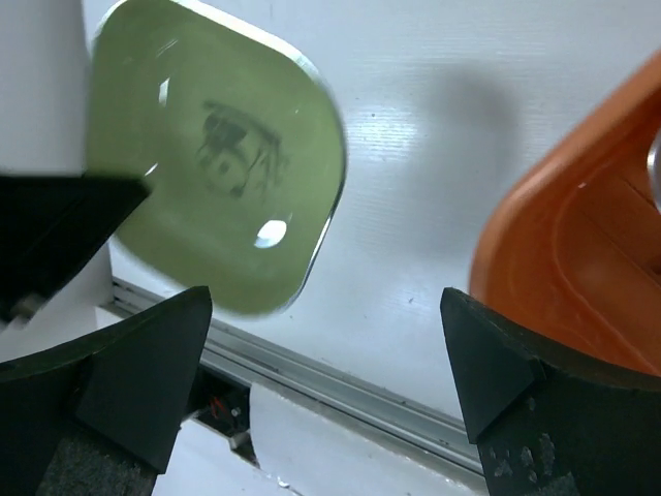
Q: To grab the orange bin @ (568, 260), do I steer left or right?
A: right
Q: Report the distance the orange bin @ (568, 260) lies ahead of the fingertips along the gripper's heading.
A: 0.100 metres
